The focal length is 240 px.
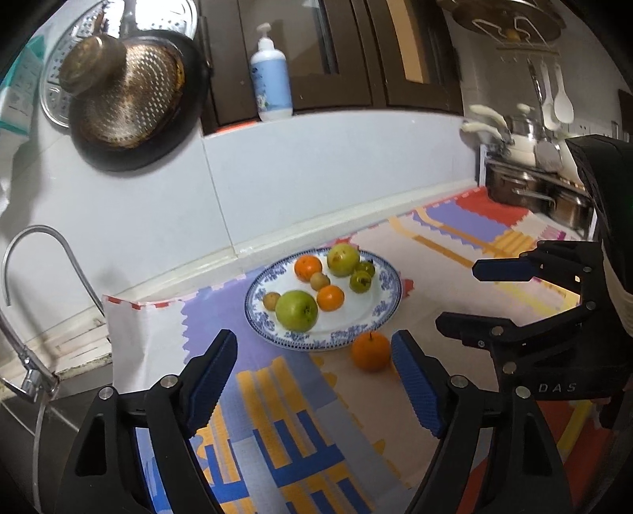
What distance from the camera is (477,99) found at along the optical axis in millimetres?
486

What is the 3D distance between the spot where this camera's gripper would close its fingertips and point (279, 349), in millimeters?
156

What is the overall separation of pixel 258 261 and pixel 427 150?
460mm

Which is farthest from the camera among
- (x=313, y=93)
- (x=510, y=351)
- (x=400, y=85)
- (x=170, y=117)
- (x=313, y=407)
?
(x=400, y=85)

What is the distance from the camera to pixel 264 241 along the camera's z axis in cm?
41.4

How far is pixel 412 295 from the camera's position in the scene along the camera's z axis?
30.9 cm

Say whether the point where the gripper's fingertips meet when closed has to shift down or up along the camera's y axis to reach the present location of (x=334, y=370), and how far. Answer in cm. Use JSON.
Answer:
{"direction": "down", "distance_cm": 7.0}

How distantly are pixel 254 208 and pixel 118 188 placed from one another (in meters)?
0.231

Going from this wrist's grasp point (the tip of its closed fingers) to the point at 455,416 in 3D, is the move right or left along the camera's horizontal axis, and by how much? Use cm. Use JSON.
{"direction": "right", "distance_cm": 4.3}

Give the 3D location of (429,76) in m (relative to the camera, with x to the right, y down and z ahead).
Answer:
(0.324, -0.537, 0.461)

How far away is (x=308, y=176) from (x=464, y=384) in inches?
15.36

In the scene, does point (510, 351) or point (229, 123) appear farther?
point (229, 123)

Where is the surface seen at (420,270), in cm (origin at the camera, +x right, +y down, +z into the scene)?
(16.5, 0.3, 35.2)

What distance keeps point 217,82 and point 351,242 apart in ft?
1.291

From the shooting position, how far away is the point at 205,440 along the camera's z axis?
0.573ft

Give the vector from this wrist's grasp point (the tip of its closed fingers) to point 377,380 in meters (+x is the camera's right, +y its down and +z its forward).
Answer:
(0.063, 0.075, 0.084)

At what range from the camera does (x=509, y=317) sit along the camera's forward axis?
0.233 meters

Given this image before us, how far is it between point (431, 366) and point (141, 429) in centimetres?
30.2

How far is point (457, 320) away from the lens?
0.125 m

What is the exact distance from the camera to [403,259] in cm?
38.4

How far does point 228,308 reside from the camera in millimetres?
343

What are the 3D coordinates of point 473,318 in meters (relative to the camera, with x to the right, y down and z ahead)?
(0.091, 0.029, 0.115)

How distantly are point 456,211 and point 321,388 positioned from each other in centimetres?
52.2

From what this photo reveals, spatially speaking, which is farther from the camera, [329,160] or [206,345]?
[329,160]

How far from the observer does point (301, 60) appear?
0.356 metres

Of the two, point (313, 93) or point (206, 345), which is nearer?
point (206, 345)

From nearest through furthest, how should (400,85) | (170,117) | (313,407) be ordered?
(313,407) < (170,117) < (400,85)
